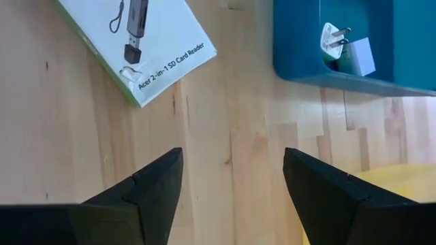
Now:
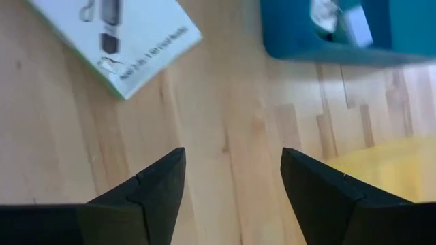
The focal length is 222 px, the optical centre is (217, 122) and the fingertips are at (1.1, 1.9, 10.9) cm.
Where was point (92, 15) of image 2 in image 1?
[120, 27]
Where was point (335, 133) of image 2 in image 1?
[333, 154]
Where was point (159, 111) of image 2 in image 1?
[170, 120]
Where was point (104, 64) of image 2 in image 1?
[125, 73]
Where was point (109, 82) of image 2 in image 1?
[127, 90]
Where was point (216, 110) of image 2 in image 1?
[224, 123]
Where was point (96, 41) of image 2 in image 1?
[122, 51]
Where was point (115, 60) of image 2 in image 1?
[136, 70]
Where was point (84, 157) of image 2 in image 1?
[97, 158]
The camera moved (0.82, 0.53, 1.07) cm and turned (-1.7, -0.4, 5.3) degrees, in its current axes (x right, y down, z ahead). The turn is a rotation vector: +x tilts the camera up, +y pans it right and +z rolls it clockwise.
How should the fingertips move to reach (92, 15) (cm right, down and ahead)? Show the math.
Match in image 1: (120, 27)
Lens distortion: small
With the camera's turn undone = (120, 27) rotated by (1.7, 0.4, -5.3) degrees = (112, 29)
Parallax in x = 112 − 92 = 20 px
Pixels from centre = 112 − 217 = -105 px
Depth = (focal length × move right − pixels from centre × move ahead) ÷ parallax = (222 × 0.82 − (-105) × 1.07) ÷ 20 = (182.04 − (-112.35)) ÷ 20 = 294.39 ÷ 20 = 14.7 cm
Right of the camera = (x − centre x) × depth ÷ focal length = (92 − 217) × 14.7 ÷ 222 = -8.3 cm
Down from the camera = (y − centre y) × depth ÷ focal length = (15 − 122) × 14.7 ÷ 222 = -7.1 cm
Offset = (right, down, depth) − fingertips = (-8.3, -7.1, 14.7) − (1.1, 1.9, 10.9) = (-9.4, -9.0, 3.8) cm
Between the fingers? no
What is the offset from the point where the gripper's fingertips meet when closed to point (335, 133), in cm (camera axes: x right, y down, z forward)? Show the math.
Match in image 1: (333, 154)
Lens distortion: small
With the camera's turn undone = (333, 154) rotated by (1.7, 0.4, -5.3) degrees = (337, 137)
Parallax in y = 137 − 133 = 4 px, too small to triangulate
Estimated depth ≈ 26.8 cm
Right of the camera ≈ 14.4 cm
Down from the camera ≈ 1.4 cm
Offset = (right, down, depth) − fingertips = (14.4, 1.4, 26.8) − (1.1, 1.9, 10.9) = (13.3, -0.5, 15.9) cm
Between the fingers? no
